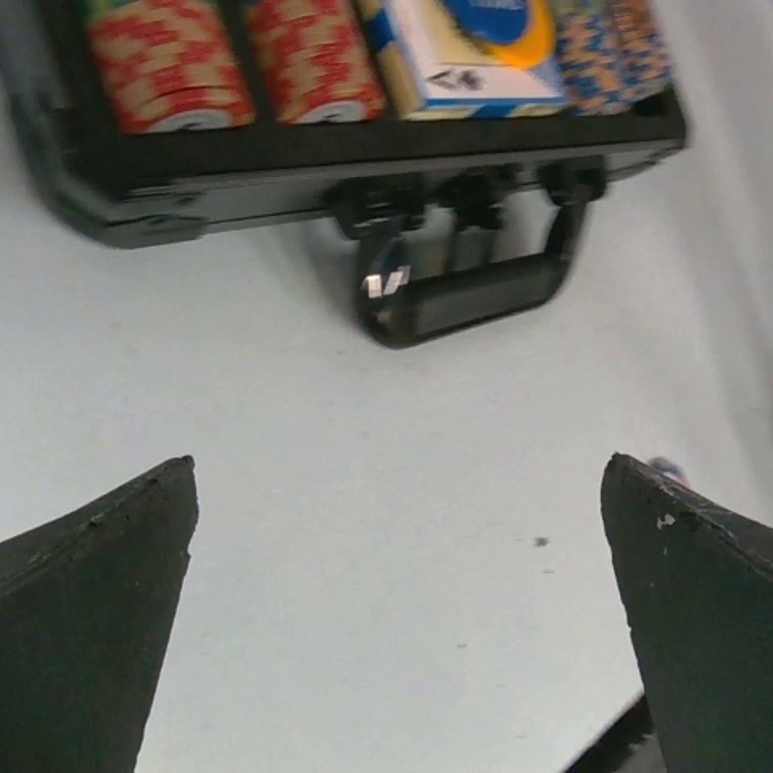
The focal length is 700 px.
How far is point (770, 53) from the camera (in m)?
0.619
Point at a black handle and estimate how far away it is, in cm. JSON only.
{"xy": [411, 310], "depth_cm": 27.6}
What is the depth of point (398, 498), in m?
0.283
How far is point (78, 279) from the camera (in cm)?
22.7
